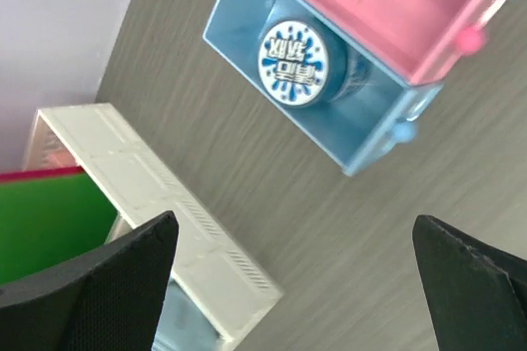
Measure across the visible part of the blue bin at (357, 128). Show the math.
Actual size ~ 18.0 cm
Edges: (213, 10), (410, 140)
Size in pixels = sqrt((410 - 213)**2 + (140 - 10)**2) = 236 px
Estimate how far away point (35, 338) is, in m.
0.068
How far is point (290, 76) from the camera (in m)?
0.280
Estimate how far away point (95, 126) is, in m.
0.452
